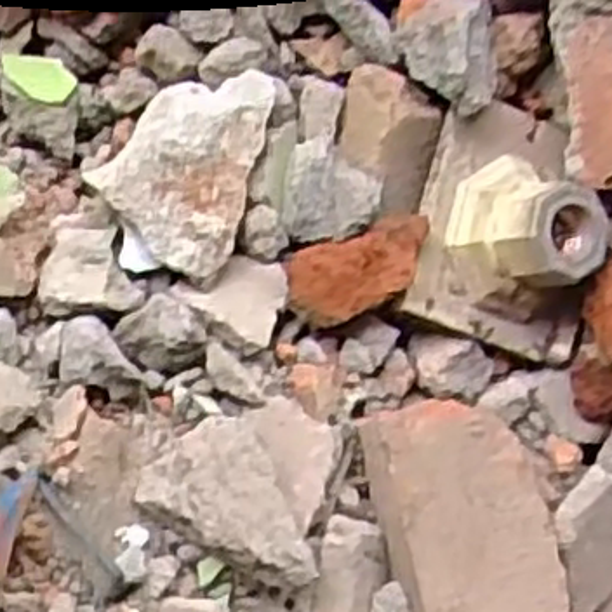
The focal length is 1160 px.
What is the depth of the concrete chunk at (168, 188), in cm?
64.5
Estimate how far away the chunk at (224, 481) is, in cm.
61.5
